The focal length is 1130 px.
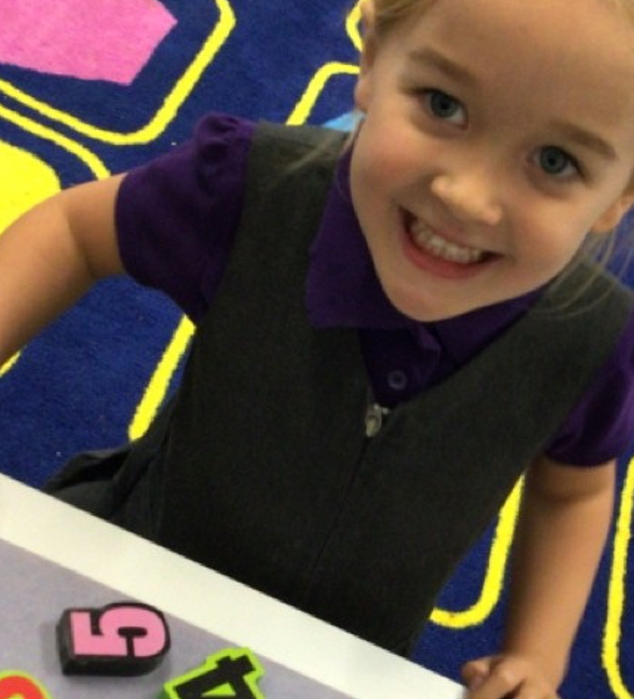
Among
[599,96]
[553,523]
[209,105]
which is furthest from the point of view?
[209,105]

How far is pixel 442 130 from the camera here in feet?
1.58

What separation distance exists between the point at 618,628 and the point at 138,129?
76 centimetres

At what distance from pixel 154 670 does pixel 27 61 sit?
1.01 metres

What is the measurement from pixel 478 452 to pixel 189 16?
0.99 m

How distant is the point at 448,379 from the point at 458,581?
554 millimetres

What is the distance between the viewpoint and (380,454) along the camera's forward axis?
625mm

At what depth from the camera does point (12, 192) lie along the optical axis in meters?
1.21

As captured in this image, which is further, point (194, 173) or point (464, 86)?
point (194, 173)

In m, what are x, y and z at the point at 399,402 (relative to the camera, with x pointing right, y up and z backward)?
(0.05, -0.03, -0.61)

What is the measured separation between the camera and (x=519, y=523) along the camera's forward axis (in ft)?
2.39

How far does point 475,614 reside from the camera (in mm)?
1095

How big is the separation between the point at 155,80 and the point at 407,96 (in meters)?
0.94

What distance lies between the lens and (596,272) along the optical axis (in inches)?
24.8

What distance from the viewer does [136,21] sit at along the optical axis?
143cm

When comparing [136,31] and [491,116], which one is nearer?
[491,116]

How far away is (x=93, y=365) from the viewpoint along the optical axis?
3.74 feet

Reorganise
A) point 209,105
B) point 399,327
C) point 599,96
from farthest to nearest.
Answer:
point 209,105
point 399,327
point 599,96

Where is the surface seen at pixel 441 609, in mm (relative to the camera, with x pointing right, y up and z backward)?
(122, -255, -1091)

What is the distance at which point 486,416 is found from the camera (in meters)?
0.62

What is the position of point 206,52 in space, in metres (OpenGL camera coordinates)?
(-0.13, 0.36, -1.44)

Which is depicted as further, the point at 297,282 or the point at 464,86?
the point at 297,282

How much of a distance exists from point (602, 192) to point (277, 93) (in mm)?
989
